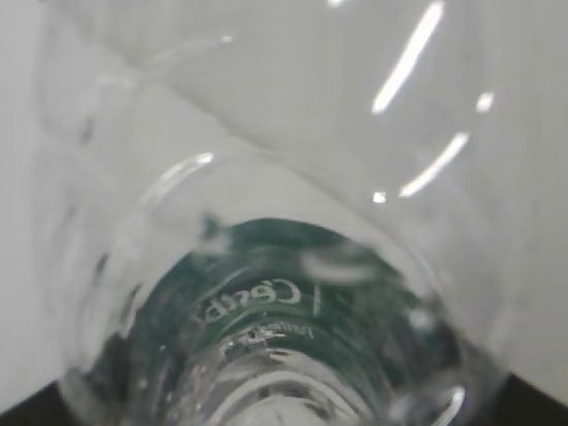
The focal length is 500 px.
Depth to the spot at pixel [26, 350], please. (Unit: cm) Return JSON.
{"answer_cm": 30.1}
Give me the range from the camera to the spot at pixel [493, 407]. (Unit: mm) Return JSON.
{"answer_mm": 73}
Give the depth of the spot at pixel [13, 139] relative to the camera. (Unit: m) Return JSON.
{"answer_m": 0.392}
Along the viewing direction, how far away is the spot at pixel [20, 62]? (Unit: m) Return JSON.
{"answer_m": 0.448}
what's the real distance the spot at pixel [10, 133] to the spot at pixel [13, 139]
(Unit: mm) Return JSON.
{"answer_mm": 6}
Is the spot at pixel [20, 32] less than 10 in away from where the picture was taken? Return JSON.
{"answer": false}
